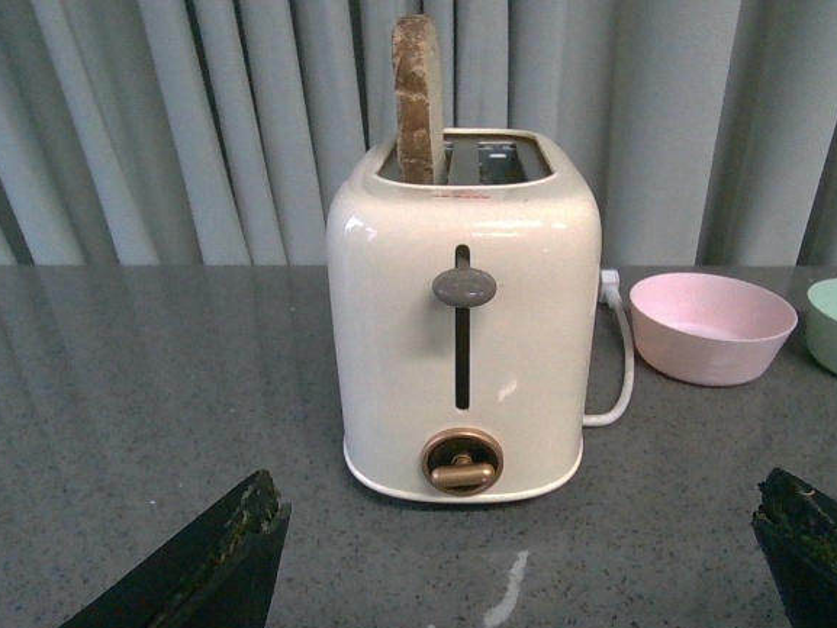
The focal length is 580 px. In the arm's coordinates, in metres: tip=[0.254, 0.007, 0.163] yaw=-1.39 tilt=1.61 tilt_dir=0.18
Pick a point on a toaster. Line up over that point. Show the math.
Toaster: at (463, 279)
Spot straight below the gripper: below the picture
Gap right in the picture ≈ -0.007 m
Gap up in the picture ≈ 0.126 m
Picture right, in the arm's axes = (cos(yaw), sin(yaw)) = (cos(-1.39), sin(-1.39)) = (0.180, -0.984)
Picture up, in the arm's axes = (-sin(yaw), cos(yaw)) = (0.984, 0.180)
Move = gap right × picture right + gap up × picture up = -0.007 × (0.180, -0.984) + 0.126 × (0.984, 0.180) = (0.123, 0.030) m
Target = tip + move = (0.254, 0.007) + (0.123, 0.030) = (0.377, 0.037) m
Length of the move = √(0.123² + 0.030²) = 0.127 m
Lined up before moving (within 0.02 m)? 0.127 ≥ 0.02, so no
